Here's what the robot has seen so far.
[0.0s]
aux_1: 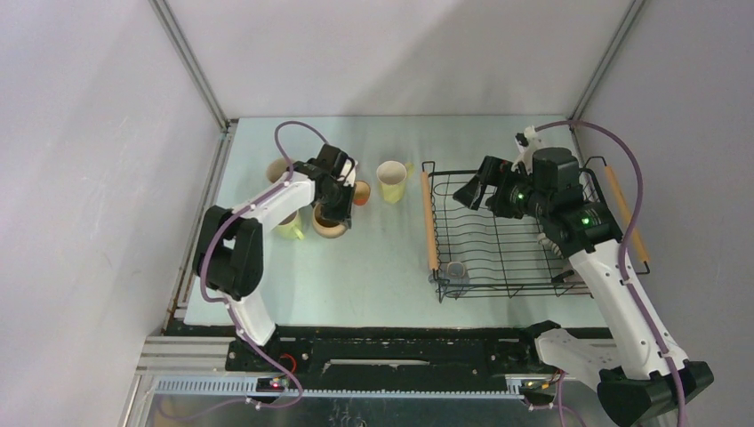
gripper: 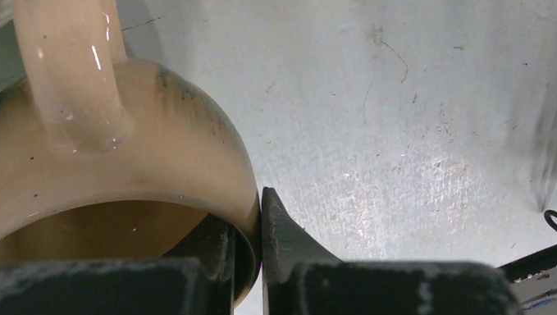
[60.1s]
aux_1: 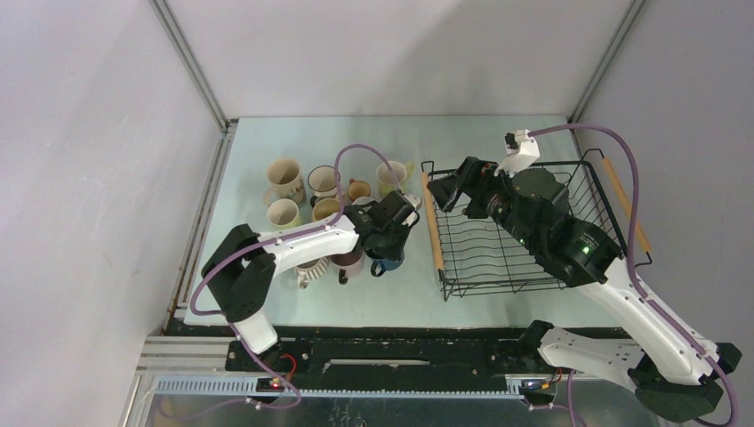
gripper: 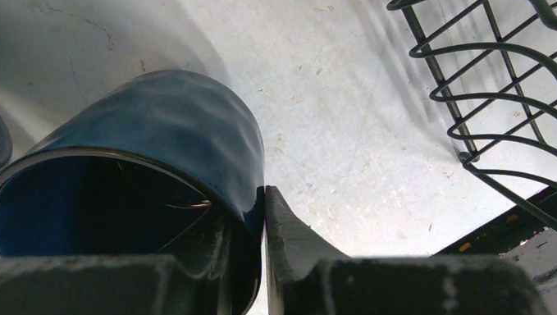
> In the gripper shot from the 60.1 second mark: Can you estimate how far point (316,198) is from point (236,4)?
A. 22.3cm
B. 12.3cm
B
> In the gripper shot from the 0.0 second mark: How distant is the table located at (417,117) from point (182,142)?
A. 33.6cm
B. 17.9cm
B
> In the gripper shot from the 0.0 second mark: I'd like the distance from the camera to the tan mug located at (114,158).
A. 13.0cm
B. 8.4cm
B
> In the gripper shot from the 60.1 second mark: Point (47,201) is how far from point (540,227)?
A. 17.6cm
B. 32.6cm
B
